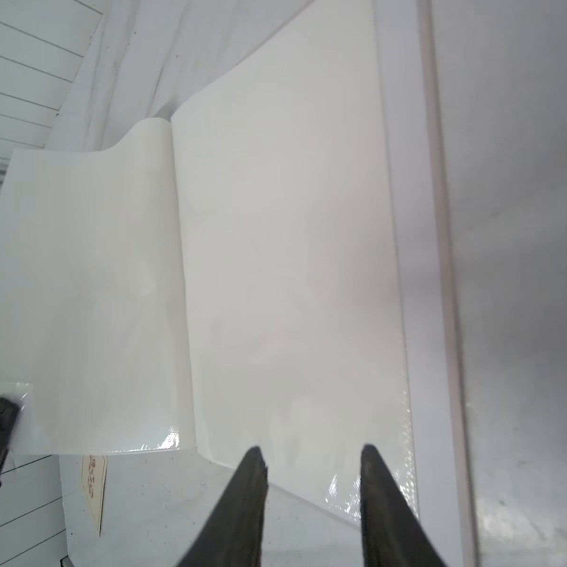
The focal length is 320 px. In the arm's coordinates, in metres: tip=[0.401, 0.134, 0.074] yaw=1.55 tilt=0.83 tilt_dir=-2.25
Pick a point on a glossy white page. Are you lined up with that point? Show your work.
Glossy white page: pixel (299, 374)
Where the gripper would land if lowered straight down: (394, 411)
Gap right in the image ≈ -0.054 m
Gap up in the image ≈ 0.005 m
Image right, in the arm's axes = (cos(yaw), sin(yaw)) = (cos(1.55), sin(1.55)) = (0.021, 1.000)
Image up, in the arm's axes = (-sin(yaw), cos(yaw)) = (-1.000, 0.021)
Move = gap right × image right + gap up × image up = -0.054 × (0.021, 1.000) + 0.005 × (-1.000, 0.021) = (-0.006, -0.054) m
Goal = tip + move = (0.401, 0.134) + (-0.006, -0.054) = (0.395, 0.080) m
Distance to move = √((-0.006)² + (-0.054)²) = 0.054 m
Lined up (within 0.02 m)? 0.054 ≥ 0.02, so no
